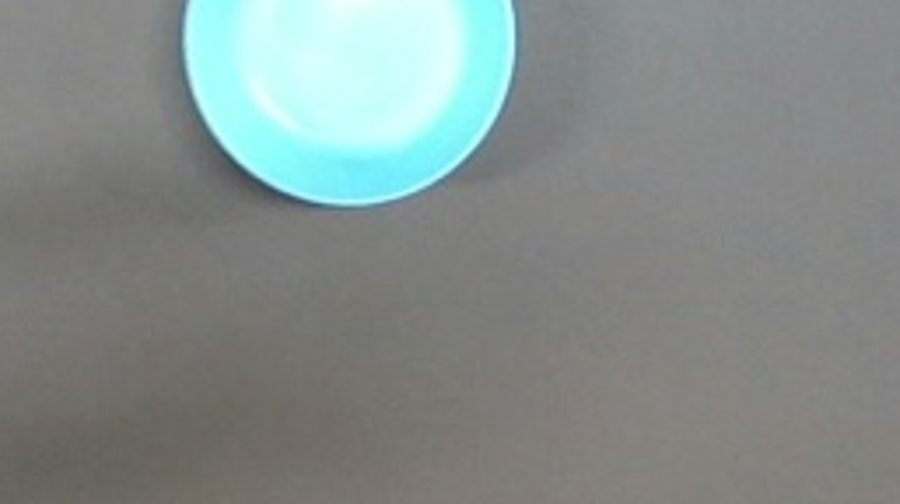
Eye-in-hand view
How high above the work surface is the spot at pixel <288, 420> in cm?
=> Roughly 0.0 centimetres.
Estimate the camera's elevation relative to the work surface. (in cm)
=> Roughly 53.7 centimetres.
